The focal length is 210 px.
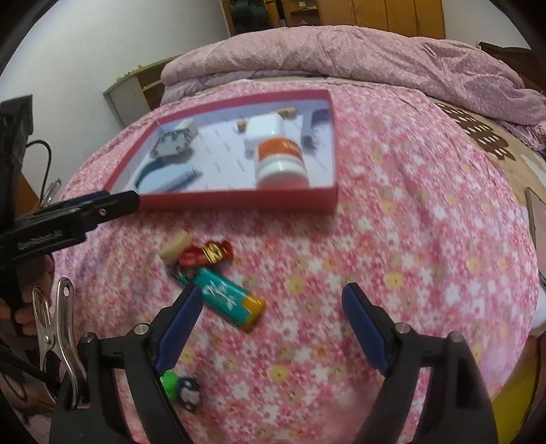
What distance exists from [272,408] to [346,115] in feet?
1.00

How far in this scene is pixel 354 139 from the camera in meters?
0.20

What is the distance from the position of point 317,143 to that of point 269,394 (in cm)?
22.4

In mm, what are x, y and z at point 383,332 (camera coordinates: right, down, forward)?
(44, 41, 69)

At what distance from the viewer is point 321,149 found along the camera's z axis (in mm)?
197

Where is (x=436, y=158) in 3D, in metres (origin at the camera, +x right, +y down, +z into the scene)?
(0.180, -0.079, 0.169)

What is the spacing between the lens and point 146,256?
17.4 centimetres

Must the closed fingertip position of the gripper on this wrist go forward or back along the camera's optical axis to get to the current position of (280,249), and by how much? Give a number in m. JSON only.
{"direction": "forward", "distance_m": 0.024}

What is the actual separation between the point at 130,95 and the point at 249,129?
1497mm

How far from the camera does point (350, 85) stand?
363 mm

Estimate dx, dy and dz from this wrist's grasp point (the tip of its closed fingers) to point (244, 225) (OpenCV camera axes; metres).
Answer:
(-0.024, -0.040, 0.041)

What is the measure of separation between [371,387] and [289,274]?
0.10 metres

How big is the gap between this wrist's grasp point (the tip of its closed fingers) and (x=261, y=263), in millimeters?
26

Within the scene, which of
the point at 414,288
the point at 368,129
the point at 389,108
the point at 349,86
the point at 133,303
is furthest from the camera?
the point at 349,86

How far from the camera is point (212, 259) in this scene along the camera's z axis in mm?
145

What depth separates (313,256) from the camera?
0.14 metres

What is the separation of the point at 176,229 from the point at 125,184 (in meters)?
0.15

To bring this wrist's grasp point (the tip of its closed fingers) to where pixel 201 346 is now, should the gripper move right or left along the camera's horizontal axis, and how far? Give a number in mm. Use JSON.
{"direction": "left", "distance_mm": 52}

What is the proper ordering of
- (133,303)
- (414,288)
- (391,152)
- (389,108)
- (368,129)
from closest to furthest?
(414,288)
(133,303)
(391,152)
(368,129)
(389,108)

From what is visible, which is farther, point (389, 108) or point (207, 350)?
point (389, 108)

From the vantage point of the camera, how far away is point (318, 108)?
21.3cm

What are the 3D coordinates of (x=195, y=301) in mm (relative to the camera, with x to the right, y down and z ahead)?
(-42, 38, 102)

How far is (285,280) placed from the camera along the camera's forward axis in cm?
14.1

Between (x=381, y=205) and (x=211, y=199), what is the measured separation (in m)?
0.14

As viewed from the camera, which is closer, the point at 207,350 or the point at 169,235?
the point at 207,350

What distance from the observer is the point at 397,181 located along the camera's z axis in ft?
0.53

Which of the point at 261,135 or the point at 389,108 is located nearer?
the point at 261,135
